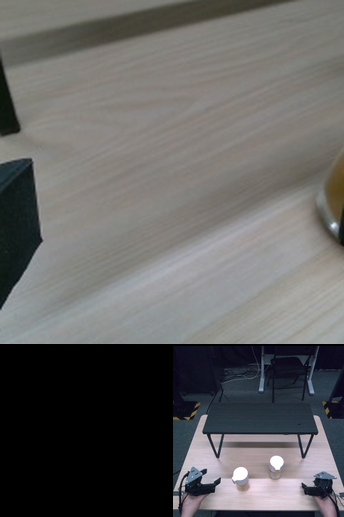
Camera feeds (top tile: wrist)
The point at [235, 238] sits 20.0 centimeters from the camera.
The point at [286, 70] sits 31.6 centimeters from the camera.
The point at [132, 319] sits 16.6 centimeters from the camera.
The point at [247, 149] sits 24.6 centimeters from the camera.
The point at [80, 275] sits 17.5 centimeters from the camera.
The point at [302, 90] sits 30.0 centimeters from the camera.
